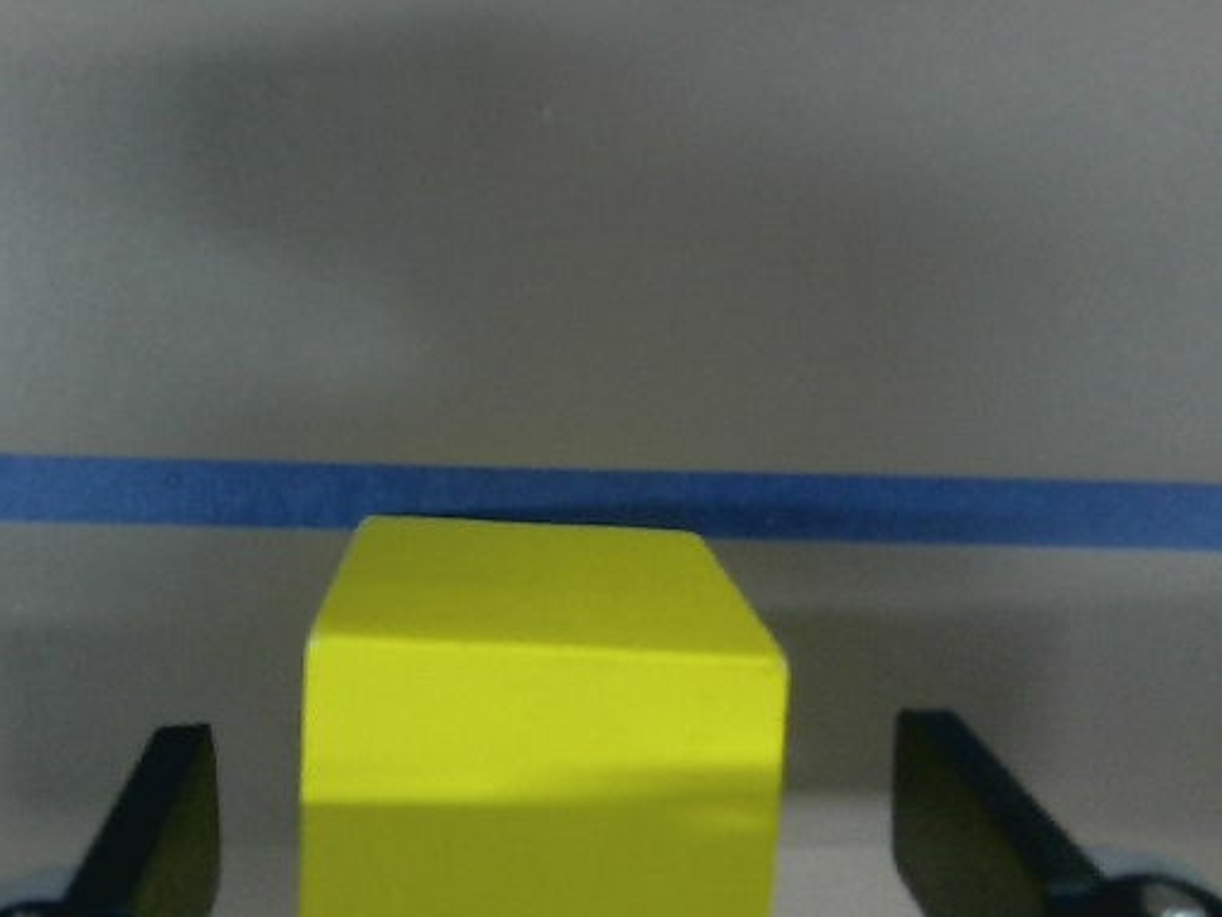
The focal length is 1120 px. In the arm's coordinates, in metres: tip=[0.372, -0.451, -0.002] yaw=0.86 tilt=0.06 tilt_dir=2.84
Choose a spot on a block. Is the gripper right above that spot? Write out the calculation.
Block: pixel (547, 706)
Going straight down, the gripper lands at: (544, 717)
Gap right in the picture ≈ -0.002 m
Gap up in the picture ≈ 0.024 m
Picture right, in the arm's axes = (cos(yaw), sin(yaw)) = (cos(0.86), sin(0.86)) = (0.652, 0.758)
Picture up, in the arm's axes = (-sin(yaw), cos(yaw)) = (-0.758, 0.652)
Move = gap right * picture right + gap up * picture up = -0.002 * (0.652, 0.758) + 0.024 * (-0.758, 0.652) = (-0.019, 0.014) m
New position = tip + move = (0.372, -0.451) + (-0.019, 0.014) = (0.353, -0.437) m
Distance to move = sqrt((-0.019)^2 + 0.014^2) = 0.024 m
Lined up (within 0.02 m)? 0.024 >= 0.02, so no
